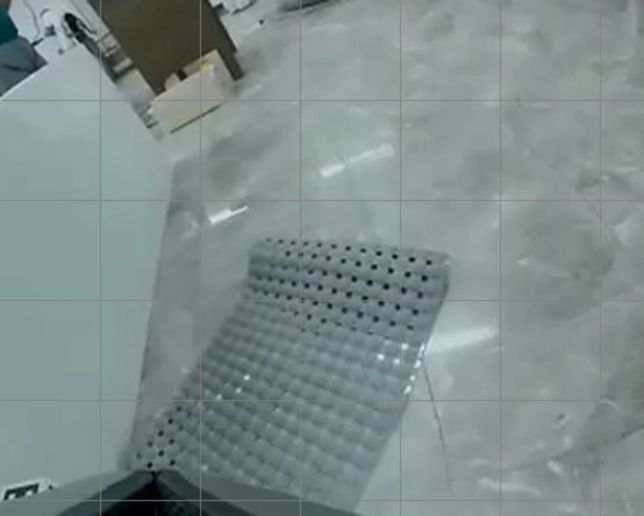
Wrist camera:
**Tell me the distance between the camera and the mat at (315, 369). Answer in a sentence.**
The depth is 540 mm.

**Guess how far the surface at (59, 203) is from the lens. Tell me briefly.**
About 522 mm.

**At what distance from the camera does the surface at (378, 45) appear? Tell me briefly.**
1374 mm.

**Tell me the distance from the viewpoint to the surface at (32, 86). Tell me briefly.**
About 535 mm.

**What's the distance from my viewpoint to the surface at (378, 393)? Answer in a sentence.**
I'd estimate 494 mm.

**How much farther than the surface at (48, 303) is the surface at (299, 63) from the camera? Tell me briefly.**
Estimated 1099 mm.

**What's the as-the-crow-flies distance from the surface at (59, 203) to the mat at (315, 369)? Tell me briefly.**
approx 574 mm

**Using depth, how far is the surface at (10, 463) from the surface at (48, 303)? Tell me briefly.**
About 267 mm.

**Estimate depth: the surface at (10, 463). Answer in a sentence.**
I'd estimate 255 mm.

